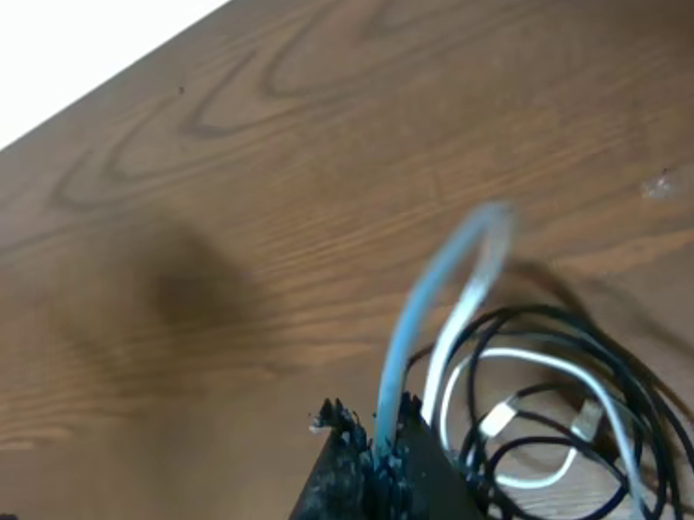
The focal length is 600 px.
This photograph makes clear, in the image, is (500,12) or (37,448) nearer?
(500,12)

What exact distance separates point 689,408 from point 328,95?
341 millimetres

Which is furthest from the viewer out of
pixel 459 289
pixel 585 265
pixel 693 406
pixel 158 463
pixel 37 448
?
pixel 37 448

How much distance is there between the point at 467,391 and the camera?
0.404 meters

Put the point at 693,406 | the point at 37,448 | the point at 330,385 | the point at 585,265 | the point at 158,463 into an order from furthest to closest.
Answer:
1. the point at 37,448
2. the point at 158,463
3. the point at 330,385
4. the point at 585,265
5. the point at 693,406

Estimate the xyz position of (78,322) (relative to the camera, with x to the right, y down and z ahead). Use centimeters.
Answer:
(-27.0, 6.3, 61.4)

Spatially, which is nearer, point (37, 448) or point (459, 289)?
point (459, 289)

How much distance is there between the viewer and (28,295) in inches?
26.08

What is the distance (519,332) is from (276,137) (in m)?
0.260

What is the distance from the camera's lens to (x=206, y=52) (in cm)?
56.9

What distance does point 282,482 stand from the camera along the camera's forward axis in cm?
47.1

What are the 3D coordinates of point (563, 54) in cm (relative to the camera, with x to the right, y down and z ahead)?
(14.7, -13.9, 39.8)

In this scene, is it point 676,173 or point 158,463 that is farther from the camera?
point 158,463

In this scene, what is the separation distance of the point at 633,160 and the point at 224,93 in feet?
1.167

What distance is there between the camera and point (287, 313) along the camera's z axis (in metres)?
0.487

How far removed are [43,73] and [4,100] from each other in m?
0.069

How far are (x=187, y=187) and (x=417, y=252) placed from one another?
242 millimetres

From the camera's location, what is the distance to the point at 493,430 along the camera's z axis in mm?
393

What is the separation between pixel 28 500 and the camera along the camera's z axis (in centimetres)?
62.0

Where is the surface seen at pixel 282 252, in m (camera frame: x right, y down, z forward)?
(-0.053, -0.006, 0.497)

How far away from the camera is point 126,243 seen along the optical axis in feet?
1.941

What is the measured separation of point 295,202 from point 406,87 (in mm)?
128

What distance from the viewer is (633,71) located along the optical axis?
1.228 feet
